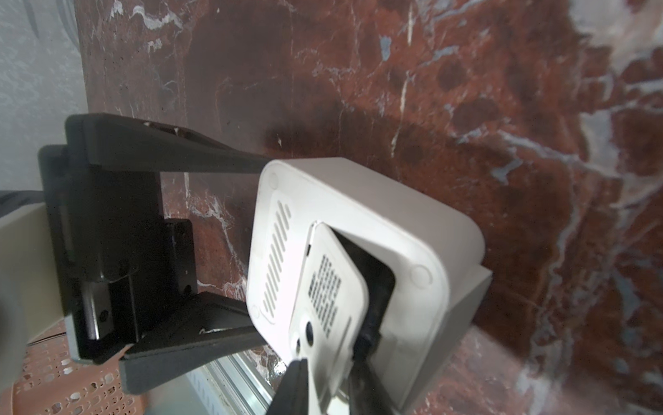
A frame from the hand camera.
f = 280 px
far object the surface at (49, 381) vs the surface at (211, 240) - The surface at (49, 381).
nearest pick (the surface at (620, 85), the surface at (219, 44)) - The surface at (620, 85).
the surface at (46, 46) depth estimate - 46.9 centimetres.
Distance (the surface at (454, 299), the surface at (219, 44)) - 20.2 centimetres.
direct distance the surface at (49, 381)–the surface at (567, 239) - 66.8 centimetres.
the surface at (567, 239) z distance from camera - 8.8 centimetres.
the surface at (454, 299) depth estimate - 7.8 centimetres.
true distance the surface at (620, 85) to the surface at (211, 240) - 25.9 centimetres.
